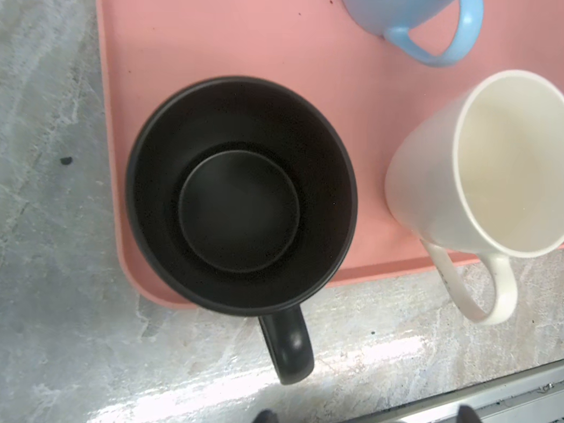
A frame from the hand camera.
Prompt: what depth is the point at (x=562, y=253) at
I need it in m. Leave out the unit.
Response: 0.265

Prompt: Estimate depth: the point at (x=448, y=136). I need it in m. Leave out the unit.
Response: 0.147

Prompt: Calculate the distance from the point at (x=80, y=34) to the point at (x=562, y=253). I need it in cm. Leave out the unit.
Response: 36.6

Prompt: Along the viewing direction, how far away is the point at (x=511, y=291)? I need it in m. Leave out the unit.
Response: 0.153

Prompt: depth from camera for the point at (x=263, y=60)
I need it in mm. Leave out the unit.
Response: 237

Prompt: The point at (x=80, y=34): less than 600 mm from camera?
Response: yep

